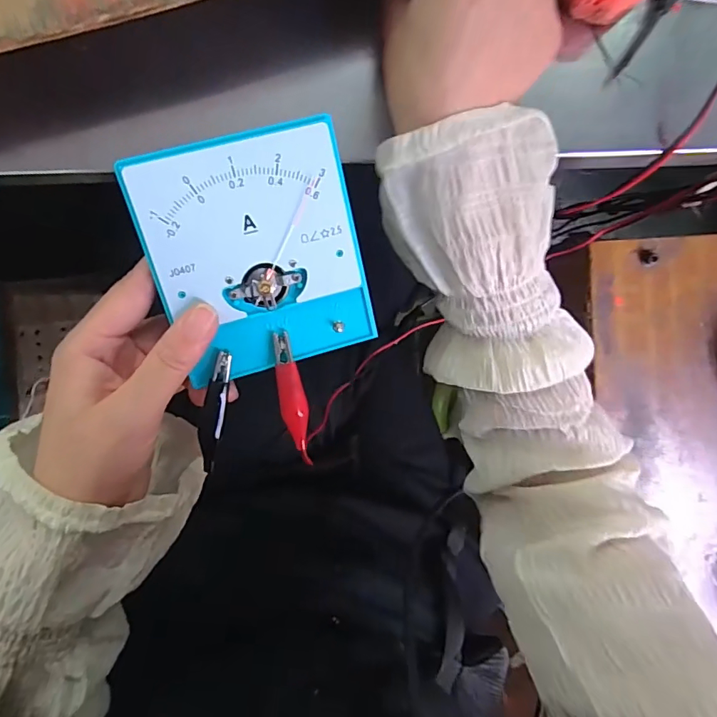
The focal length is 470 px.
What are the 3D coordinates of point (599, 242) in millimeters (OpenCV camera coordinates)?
(202, -100, 401)

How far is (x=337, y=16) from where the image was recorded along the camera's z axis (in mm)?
243

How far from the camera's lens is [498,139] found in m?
0.223

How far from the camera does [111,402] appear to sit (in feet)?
0.676

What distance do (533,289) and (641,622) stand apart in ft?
0.512

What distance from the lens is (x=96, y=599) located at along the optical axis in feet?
0.800

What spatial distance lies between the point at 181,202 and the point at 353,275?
3.45 inches

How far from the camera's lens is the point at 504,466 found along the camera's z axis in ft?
0.949

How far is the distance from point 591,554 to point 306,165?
234 millimetres

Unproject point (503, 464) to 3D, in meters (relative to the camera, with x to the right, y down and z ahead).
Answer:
(0.083, 0.059, 0.290)

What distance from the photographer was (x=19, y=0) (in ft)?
0.565

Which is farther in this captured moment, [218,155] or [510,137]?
[510,137]

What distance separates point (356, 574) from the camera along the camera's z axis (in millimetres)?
381

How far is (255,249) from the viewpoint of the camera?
0.217 m

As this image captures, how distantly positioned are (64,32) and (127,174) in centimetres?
6.2

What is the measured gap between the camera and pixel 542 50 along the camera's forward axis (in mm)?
219

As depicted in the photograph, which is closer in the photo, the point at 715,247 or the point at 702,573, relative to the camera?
the point at 715,247

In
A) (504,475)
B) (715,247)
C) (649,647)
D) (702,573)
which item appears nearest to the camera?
(649,647)

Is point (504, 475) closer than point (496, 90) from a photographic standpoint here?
No

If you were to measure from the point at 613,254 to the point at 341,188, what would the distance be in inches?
11.31

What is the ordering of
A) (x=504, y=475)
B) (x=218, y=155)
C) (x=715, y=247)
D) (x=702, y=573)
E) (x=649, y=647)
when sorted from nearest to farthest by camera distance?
(x=218, y=155), (x=649, y=647), (x=504, y=475), (x=715, y=247), (x=702, y=573)

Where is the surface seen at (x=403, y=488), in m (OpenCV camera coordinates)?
(0.040, 0.117, 0.463)

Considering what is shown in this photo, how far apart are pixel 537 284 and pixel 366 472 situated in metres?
0.266
